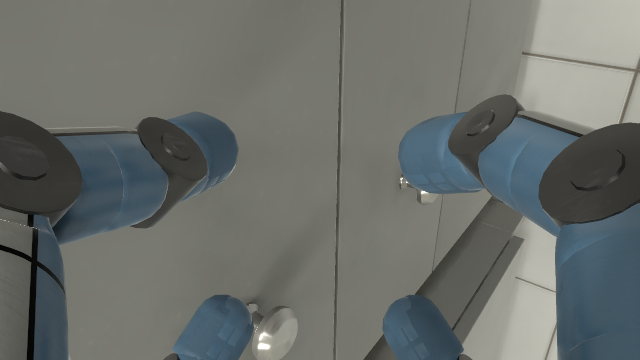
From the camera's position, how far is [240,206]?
0.897 ft

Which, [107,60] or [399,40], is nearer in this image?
[107,60]

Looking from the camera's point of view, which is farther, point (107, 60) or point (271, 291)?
point (271, 291)

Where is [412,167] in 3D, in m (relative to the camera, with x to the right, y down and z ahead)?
(0.021, -0.003, 0.117)

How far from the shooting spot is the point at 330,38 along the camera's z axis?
0.979 feet

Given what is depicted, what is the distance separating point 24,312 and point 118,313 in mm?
186

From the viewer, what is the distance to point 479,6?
49.5 centimetres

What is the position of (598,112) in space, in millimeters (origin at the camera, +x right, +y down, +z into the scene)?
(405, -98, 730)

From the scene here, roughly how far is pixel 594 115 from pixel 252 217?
639 millimetres

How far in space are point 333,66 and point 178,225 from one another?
138mm

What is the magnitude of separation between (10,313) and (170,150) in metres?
0.048

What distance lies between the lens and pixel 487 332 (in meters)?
0.742

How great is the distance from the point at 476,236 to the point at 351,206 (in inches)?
18.33

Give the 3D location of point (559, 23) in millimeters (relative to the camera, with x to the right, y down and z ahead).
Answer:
(340, -222, 713)

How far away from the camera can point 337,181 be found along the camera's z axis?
1.187 ft

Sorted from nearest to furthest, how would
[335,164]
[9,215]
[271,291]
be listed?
[9,215] < [271,291] < [335,164]

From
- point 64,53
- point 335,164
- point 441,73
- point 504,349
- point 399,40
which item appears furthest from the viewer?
point 504,349

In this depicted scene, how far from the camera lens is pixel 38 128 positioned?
7.2cm

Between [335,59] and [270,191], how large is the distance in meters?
0.091

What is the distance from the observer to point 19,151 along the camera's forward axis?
0.218 feet

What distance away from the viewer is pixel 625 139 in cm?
6.8

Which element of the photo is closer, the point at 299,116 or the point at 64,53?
the point at 64,53

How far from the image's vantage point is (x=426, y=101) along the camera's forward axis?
452 millimetres
